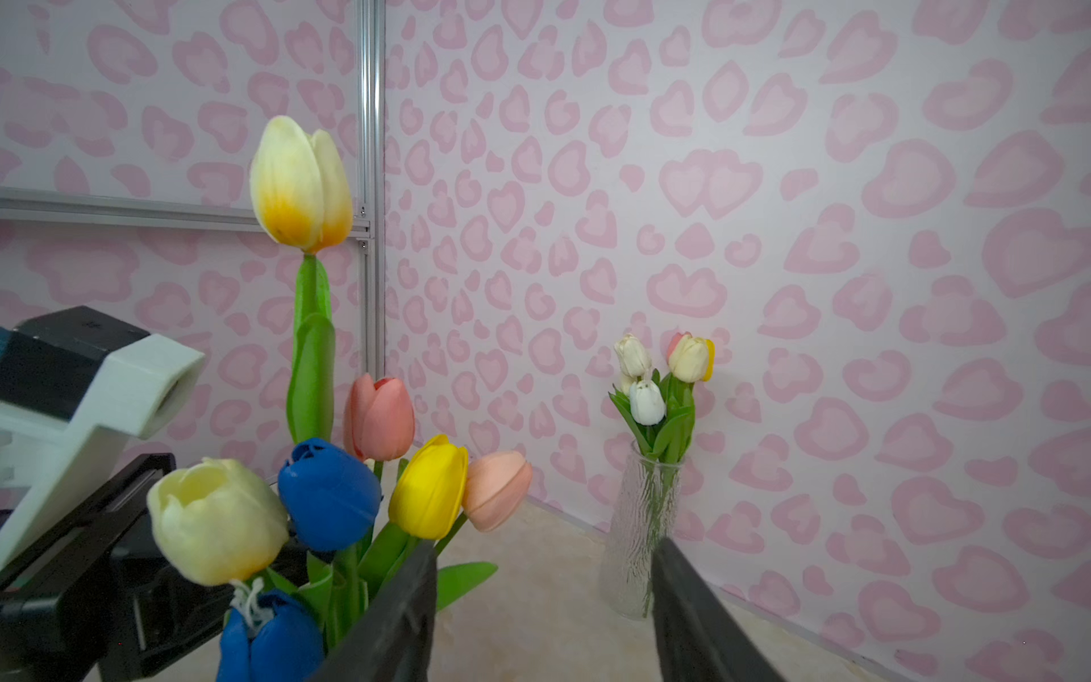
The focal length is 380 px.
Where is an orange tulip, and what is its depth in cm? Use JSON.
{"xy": [380, 422], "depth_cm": 19.8}
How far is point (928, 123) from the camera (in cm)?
38.1
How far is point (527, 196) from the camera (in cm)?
60.7
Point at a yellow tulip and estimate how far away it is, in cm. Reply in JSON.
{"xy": [441, 460], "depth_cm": 19.1}
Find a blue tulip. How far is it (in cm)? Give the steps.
Location: (331, 493)
Edge pixels: (280, 470), (371, 526)
Size in the image = sqrt((371 - 280)^2 + (526 - 470)^2) = 107 px
Physical size ≈ 4.1 cm
Depth = focal length * physical size / size in the image = 380 * 4.1 / 107 = 14.6 cm
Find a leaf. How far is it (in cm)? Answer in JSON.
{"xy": [449, 583], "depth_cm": 22.4}
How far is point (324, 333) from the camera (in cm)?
17.0
